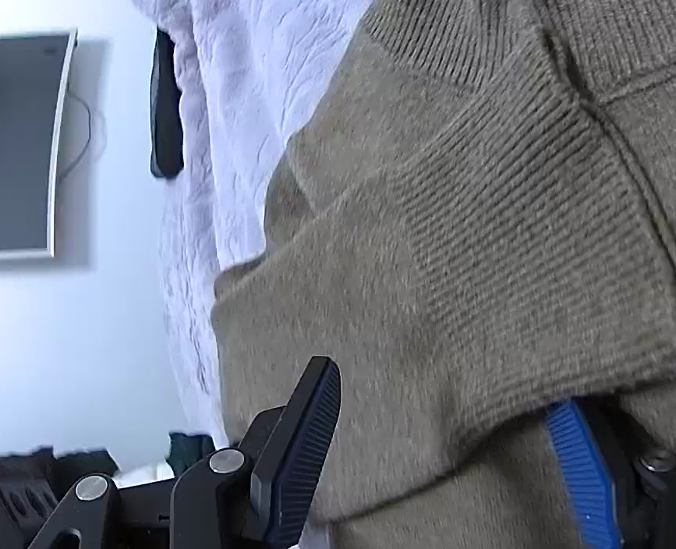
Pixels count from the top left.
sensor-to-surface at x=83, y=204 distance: 51.1 in.
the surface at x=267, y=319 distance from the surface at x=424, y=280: 3.9 in.
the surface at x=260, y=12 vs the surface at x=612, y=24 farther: The surface at x=260, y=12.
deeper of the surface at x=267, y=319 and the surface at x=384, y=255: The surface at x=267, y=319.
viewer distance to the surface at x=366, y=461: 6.2 in.
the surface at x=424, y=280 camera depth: 4.9 in.
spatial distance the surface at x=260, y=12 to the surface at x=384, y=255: 8.3 in.
